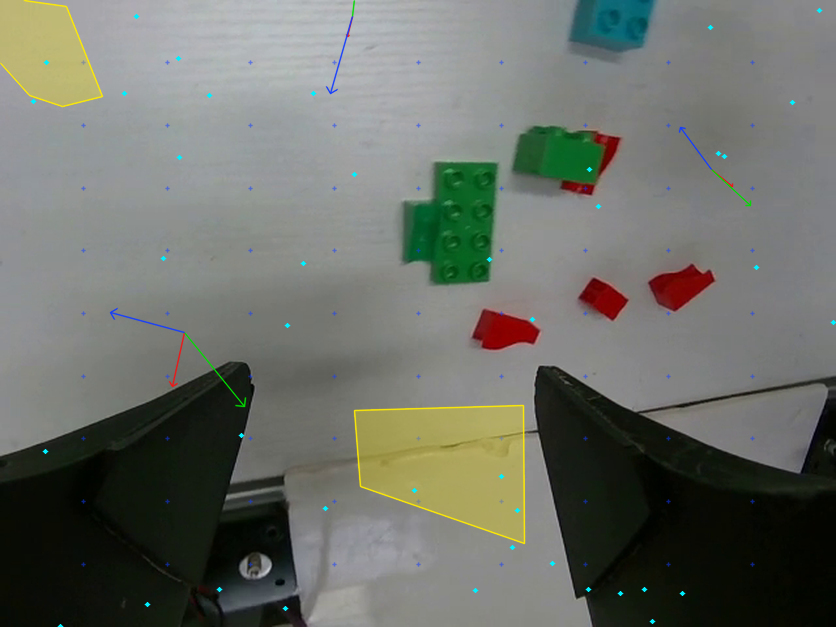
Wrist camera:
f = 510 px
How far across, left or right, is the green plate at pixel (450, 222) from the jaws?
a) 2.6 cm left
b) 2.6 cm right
b
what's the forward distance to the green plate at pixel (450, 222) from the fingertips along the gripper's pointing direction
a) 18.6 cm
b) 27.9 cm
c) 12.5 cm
c
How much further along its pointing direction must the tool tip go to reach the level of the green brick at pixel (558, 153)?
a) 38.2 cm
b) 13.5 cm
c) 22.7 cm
b
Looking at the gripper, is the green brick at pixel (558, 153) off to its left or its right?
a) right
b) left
a
